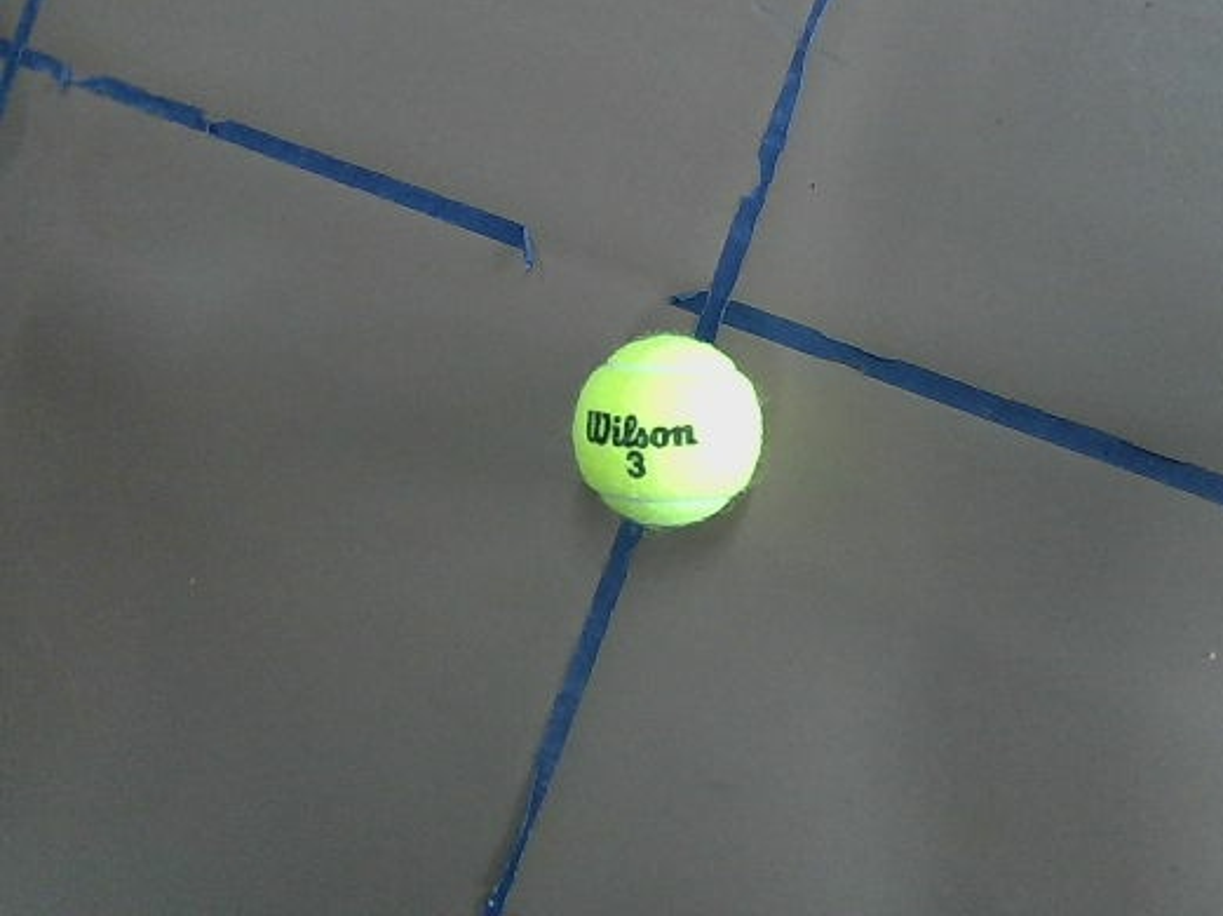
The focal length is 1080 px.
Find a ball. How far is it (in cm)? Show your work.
Pixel: (665, 412)
Endpoints: (597, 492), (738, 368)
Size in pixels = sqrt((738 - 597)**2 + (492 - 368)**2) = 188 px
Physical size ~ 6.6 cm
Depth = focal length * physical size / size in pixels = 1080 * 6.6 / 188 = 37.9 cm
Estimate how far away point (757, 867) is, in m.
0.409
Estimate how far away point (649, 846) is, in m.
0.421
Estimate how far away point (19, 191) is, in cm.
53.6
